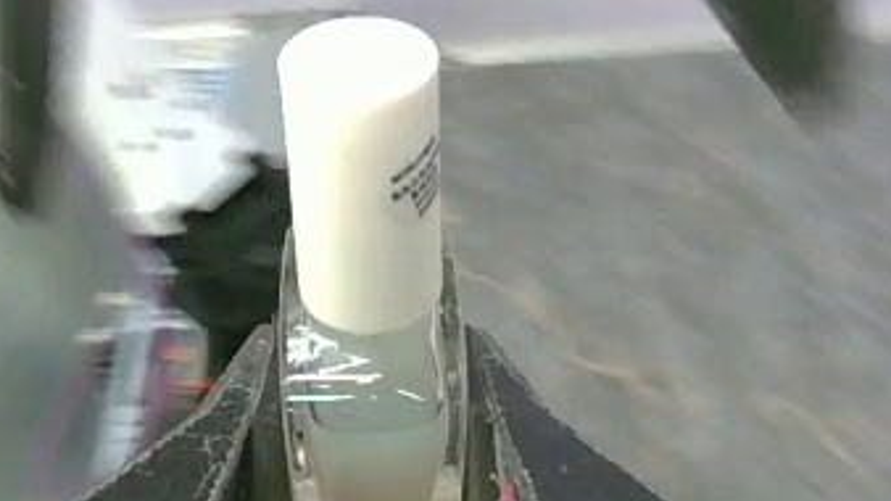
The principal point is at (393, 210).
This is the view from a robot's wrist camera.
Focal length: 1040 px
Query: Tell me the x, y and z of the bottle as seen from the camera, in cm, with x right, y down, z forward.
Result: -0.2, 1.2, 11.0
